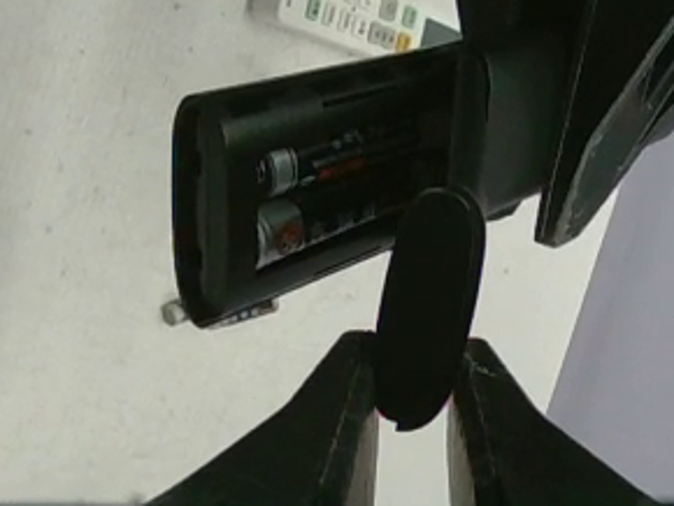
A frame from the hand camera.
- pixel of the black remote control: 298,205
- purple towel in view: NO.
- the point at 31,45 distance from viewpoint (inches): 13.5
